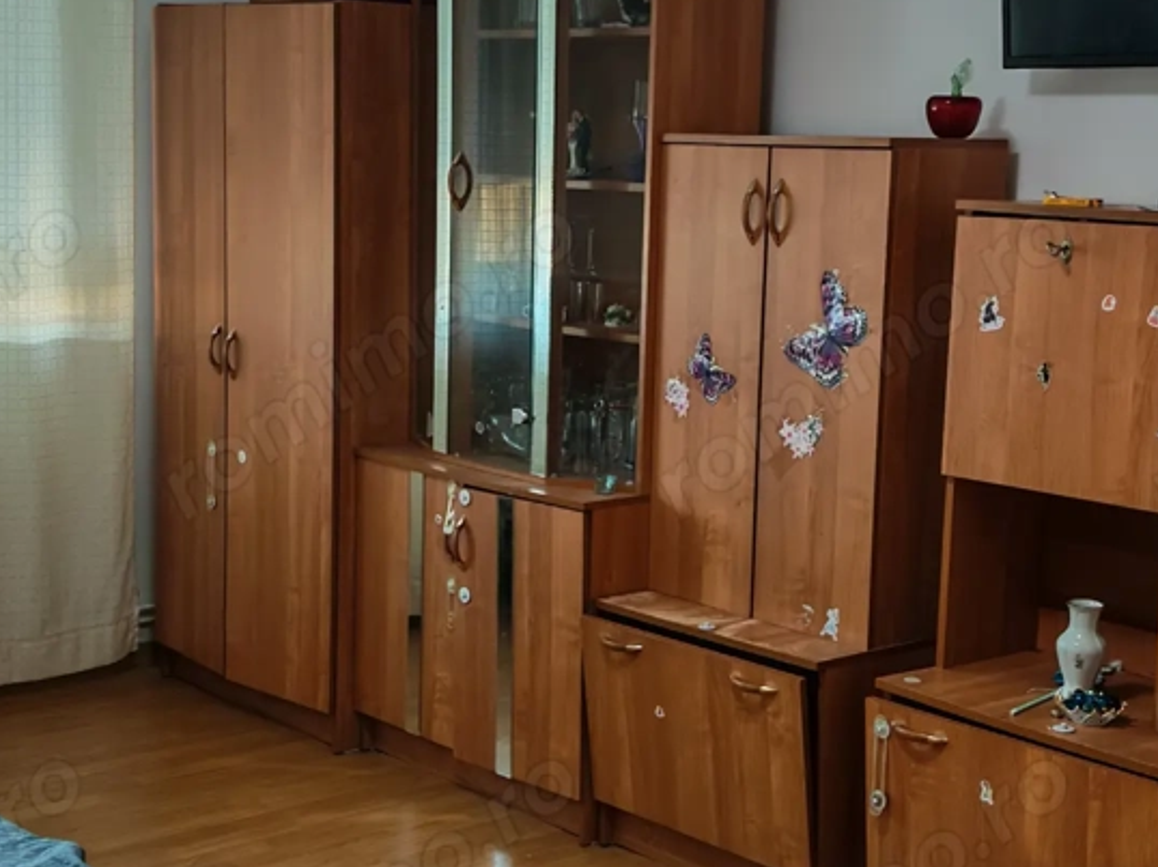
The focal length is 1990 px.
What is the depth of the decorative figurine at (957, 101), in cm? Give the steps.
Opposite edges: (961, 60), (961, 141)
Physical size ≈ 15.3 cm
Apparent size = 141 − 60 = 81 px
Depth = focal length × physical size ÷ apparent size = 1990 × 15.3 ÷ 81 = 375.9 cm
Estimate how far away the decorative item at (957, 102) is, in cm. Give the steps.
Opposite edges: (962, 60), (962, 141)
Physical size ≈ 15.3 cm
Apparent size = 141 − 60 = 81 px
Depth = focal length × physical size ÷ apparent size = 1990 × 15.3 ÷ 81 = 375.9 cm
